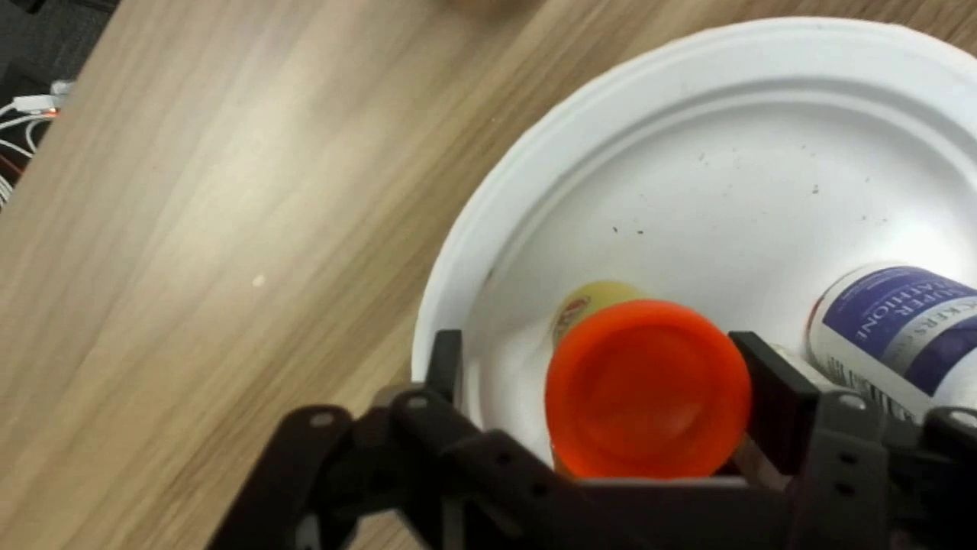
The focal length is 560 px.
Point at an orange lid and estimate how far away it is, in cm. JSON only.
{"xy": [646, 376], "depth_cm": 13.6}
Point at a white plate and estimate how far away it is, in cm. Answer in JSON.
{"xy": [754, 165], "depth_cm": 17.6}
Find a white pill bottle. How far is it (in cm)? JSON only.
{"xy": [894, 318], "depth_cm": 15.0}
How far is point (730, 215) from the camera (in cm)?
18.1
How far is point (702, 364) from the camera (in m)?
0.134
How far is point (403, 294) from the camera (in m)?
0.187
